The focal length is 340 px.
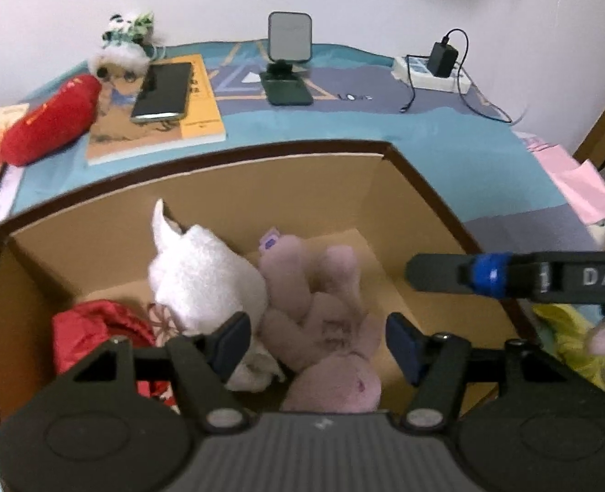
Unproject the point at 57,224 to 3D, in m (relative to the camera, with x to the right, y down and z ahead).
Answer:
(-0.165, -0.012, 0.184)

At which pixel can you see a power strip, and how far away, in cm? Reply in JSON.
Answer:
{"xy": [427, 80], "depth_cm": 56.3}

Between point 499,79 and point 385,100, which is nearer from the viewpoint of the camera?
point 385,100

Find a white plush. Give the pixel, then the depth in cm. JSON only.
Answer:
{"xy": [196, 271], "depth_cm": 19.8}

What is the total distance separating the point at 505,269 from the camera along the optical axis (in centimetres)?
11.6

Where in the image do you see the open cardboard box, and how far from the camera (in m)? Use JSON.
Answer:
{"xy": [223, 156], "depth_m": 0.228}

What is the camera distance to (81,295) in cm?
24.2

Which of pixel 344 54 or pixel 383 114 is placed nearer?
pixel 383 114

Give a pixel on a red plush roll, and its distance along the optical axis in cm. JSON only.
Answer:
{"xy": [50, 120], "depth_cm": 31.4}

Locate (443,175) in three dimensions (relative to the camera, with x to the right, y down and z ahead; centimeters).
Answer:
(18.8, -9.4, 42.3)

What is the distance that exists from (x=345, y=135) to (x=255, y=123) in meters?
0.120

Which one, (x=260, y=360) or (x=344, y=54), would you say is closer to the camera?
(x=260, y=360)

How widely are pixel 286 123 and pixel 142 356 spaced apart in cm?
39.7

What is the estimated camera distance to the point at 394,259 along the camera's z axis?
300 millimetres

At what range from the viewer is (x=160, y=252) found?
20.8cm

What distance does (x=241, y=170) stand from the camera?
238 millimetres

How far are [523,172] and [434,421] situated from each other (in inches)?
22.34

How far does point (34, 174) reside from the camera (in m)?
0.323

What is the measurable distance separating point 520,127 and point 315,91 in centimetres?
80.9

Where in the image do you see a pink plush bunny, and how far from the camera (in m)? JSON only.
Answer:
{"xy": [316, 325], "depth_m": 0.223}

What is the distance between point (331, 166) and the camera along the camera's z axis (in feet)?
0.875

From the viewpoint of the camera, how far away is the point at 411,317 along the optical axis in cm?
29.0

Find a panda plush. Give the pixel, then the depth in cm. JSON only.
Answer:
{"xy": [125, 33], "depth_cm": 38.6}
